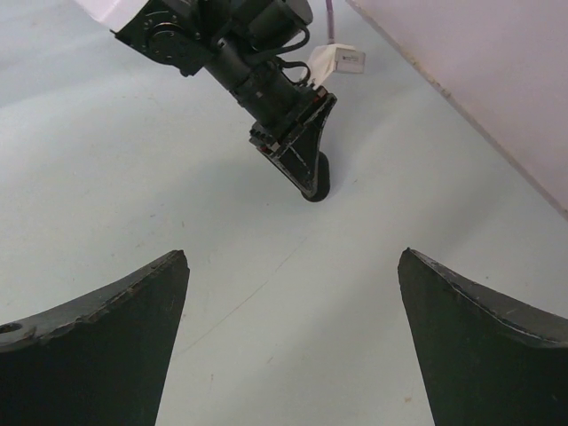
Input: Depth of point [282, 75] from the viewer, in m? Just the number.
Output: 0.411
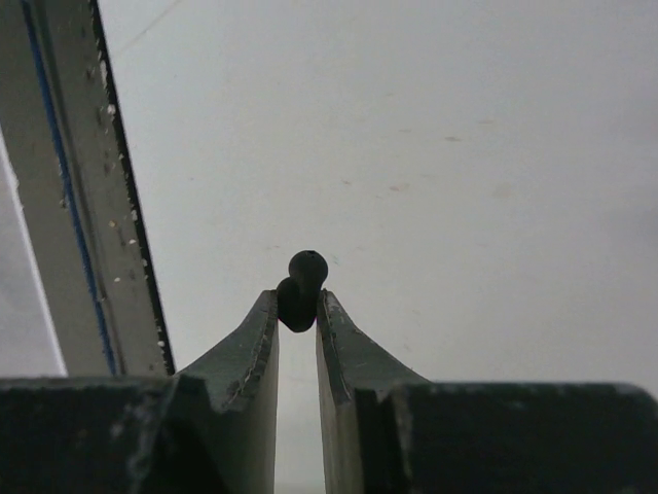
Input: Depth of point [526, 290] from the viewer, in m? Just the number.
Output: 0.244
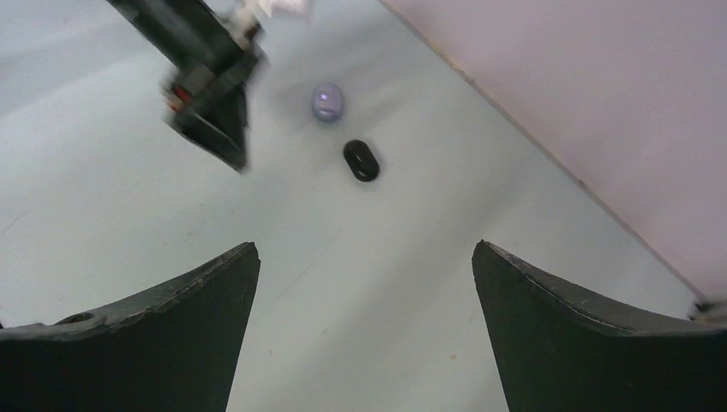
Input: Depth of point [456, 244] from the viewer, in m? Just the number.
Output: 0.519
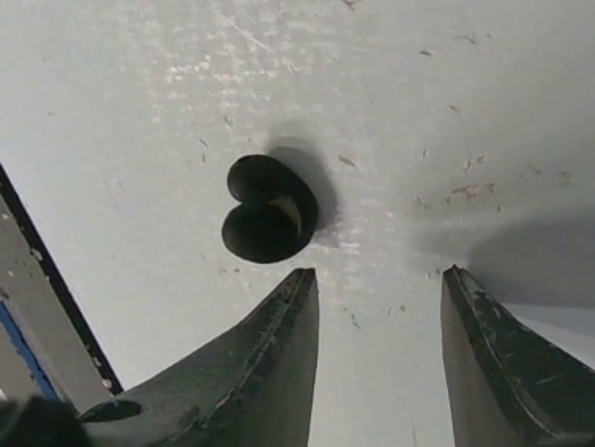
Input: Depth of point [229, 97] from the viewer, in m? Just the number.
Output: 0.162
